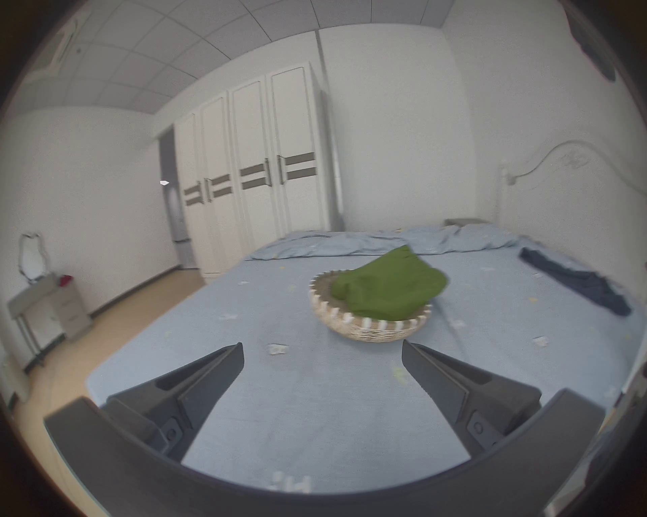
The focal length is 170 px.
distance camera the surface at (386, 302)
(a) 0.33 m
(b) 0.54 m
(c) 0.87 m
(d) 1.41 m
(a) 0.33 m
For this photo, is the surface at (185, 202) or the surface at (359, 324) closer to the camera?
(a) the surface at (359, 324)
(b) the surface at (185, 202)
(a) the surface at (359, 324)
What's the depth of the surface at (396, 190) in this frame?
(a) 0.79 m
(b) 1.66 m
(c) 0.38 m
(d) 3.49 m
(b) 1.66 m
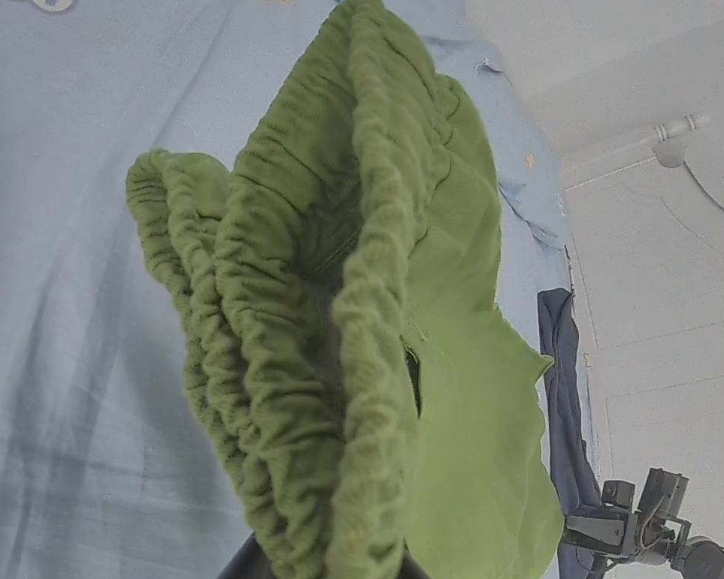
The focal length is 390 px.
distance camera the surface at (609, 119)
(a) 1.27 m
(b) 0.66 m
(a) 1.27 m
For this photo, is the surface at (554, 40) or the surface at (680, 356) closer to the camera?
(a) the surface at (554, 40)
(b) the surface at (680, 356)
(b) the surface at (680, 356)
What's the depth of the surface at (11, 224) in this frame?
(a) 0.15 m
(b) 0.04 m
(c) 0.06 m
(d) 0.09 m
(d) 0.09 m
